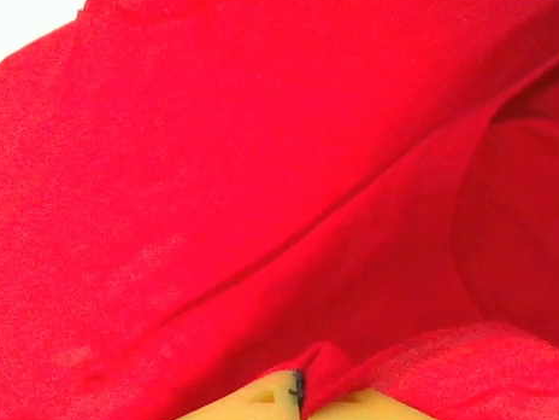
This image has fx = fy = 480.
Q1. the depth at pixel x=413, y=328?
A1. Around 21.1 centimeters.

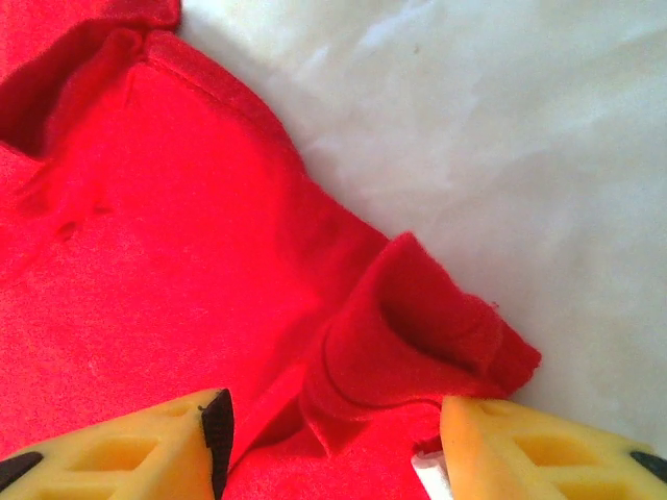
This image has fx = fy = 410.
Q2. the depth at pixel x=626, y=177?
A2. Around 7.7 centimeters.

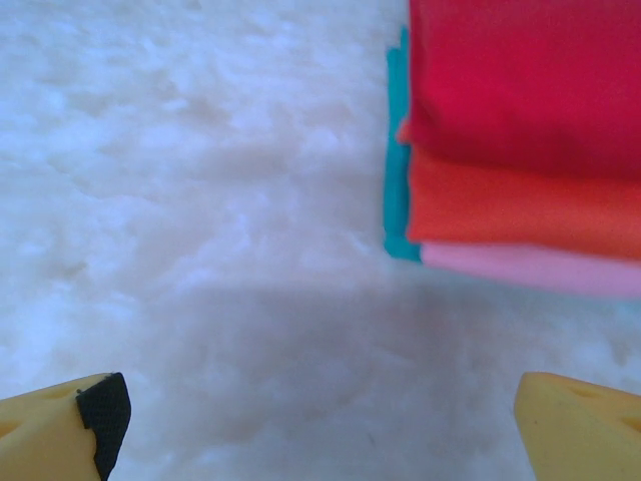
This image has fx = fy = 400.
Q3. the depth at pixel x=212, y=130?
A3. Around 25.3 centimeters.

